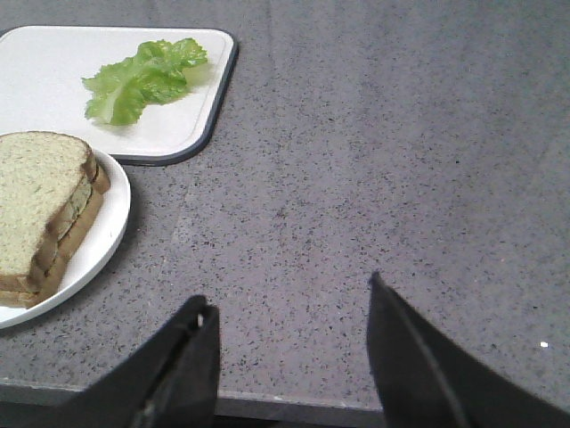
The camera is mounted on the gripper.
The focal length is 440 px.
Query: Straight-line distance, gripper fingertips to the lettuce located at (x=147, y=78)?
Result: 40.7 cm
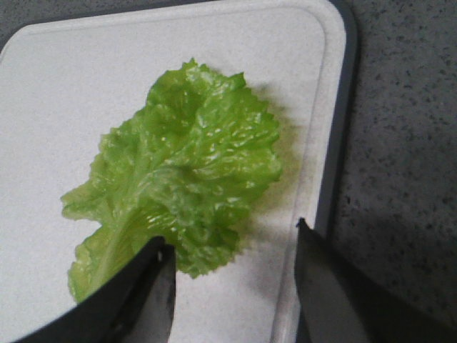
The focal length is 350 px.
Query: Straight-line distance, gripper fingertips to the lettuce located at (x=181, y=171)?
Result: 5.8 cm
